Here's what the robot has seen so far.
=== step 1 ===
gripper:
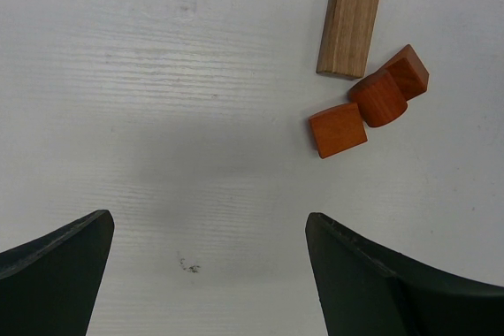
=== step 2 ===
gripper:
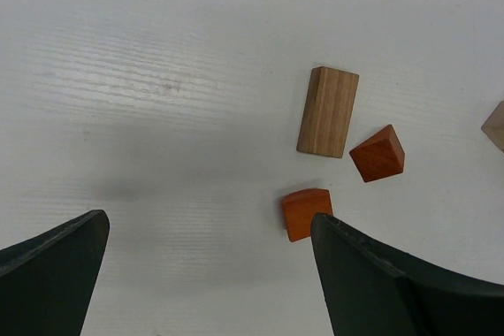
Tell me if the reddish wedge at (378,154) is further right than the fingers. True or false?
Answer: true
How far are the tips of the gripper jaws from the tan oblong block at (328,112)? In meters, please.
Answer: 0.132
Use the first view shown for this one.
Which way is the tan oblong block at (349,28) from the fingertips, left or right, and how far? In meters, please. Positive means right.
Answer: +0.090
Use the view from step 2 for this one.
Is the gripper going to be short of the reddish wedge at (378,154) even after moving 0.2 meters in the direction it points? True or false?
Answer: false
